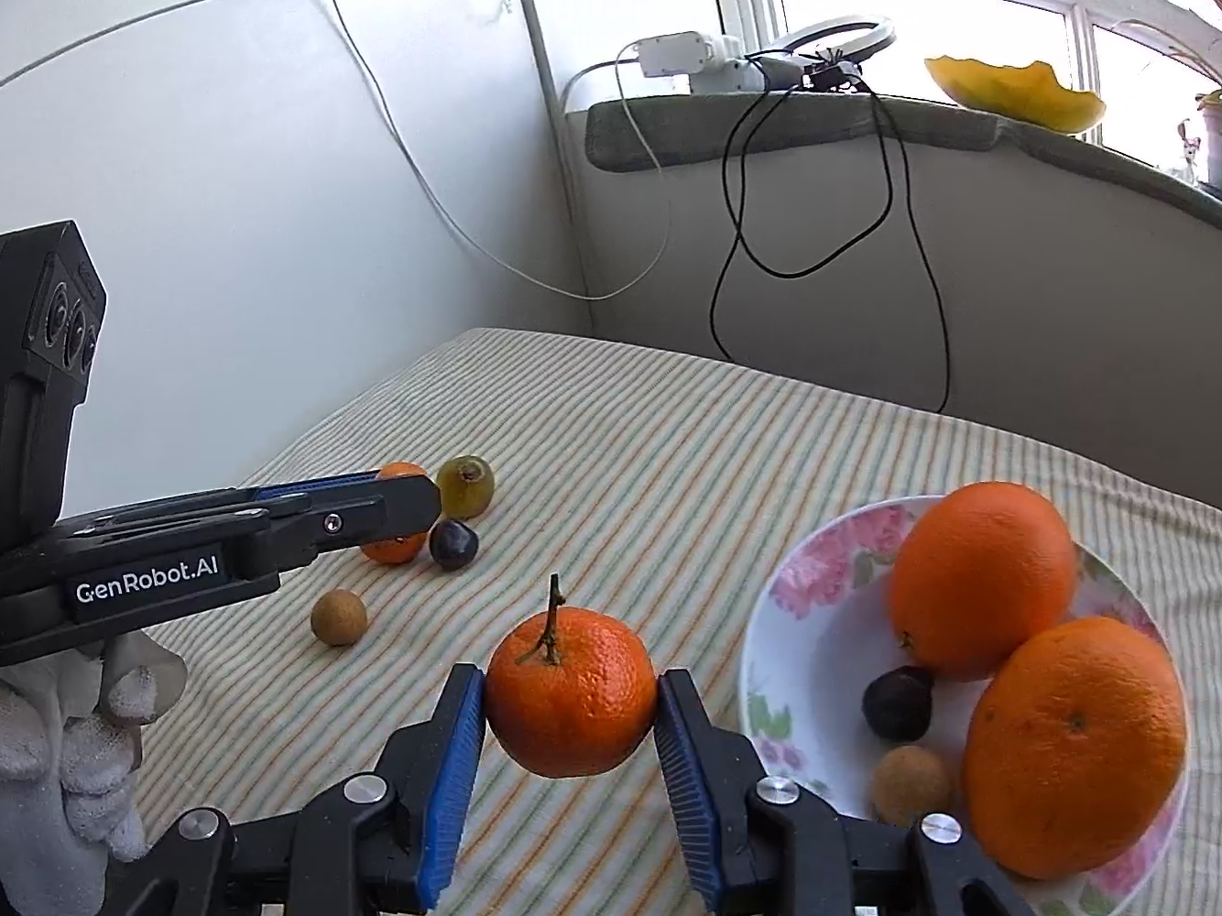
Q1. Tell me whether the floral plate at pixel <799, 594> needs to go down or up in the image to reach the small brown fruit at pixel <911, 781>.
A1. Down

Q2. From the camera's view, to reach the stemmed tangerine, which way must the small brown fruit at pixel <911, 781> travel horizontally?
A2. Left

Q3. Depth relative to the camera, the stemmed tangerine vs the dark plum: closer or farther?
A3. Closer

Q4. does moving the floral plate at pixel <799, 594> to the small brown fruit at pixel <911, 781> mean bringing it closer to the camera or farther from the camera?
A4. Closer

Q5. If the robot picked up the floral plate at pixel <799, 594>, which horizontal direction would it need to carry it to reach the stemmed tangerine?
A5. Left

